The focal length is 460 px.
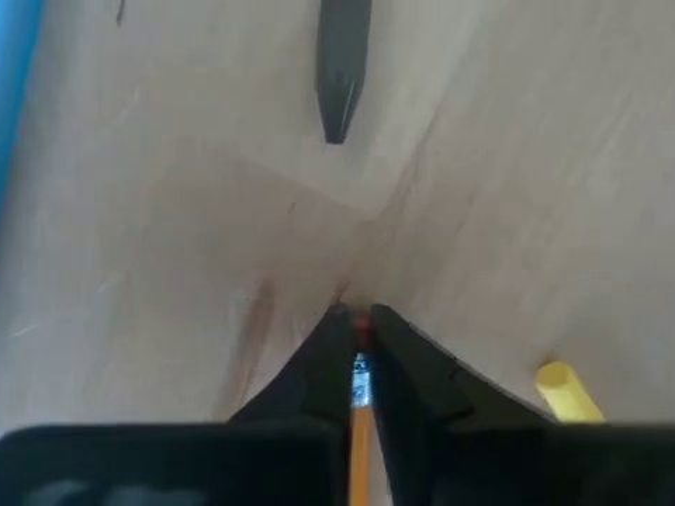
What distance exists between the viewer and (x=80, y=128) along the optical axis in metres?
0.087

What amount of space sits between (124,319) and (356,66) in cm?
7.1

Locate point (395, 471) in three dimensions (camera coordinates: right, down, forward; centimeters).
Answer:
(1.0, 3.8, 8.0)

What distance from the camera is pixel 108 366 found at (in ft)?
0.326

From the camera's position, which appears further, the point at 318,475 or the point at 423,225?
the point at 423,225

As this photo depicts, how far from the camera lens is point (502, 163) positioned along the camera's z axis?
9.6 centimetres

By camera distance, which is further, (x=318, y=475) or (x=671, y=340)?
(x=671, y=340)

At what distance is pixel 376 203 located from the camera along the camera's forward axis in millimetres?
96

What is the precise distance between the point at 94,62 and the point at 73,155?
0.018m

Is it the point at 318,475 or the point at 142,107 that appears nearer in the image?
the point at 318,475

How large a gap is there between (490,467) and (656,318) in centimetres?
8.6

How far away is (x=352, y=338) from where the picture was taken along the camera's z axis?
0.086m

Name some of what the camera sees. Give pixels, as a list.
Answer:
- orange pencil (359, 420)

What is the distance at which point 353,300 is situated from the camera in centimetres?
10.0

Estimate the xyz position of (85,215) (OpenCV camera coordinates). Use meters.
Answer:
(-0.052, -0.008, 0.091)

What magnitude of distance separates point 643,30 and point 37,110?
0.120 metres

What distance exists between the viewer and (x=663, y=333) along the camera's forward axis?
0.357ft

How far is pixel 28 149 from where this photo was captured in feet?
0.284
